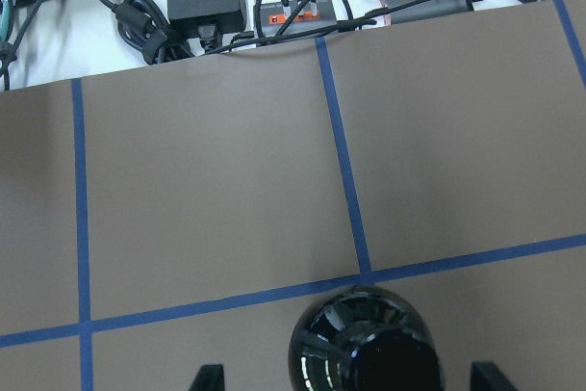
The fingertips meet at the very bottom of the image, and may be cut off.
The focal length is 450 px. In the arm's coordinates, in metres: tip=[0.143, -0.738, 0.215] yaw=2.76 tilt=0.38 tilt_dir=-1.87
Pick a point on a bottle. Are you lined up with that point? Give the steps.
Bottle: at (367, 372)
Where the gripper would land: (345, 377)
Error right in the image ≈ 0.005 m
Error up in the image ≈ 0.004 m
Image right, in the arm's axes = (cos(yaw), sin(yaw)) = (cos(2.76), sin(2.76)) = (-0.928, 0.372)
Image up, in the arm's axes = (-sin(yaw), cos(yaw)) = (-0.372, -0.928)
Move = error right × image right + error up × image up = 0.005 × (-0.928, 0.372) + 0.004 × (-0.372, -0.928) = (-0.006, -0.002) m
Target = tip + move = (0.143, -0.738) + (-0.006, -0.002) = (0.137, -0.740) m
Distance to move = √((-0.006)² + (-0.002)²) = 0.006 m
Lined up (within 0.02 m)? 0.006 < 0.02, so yes
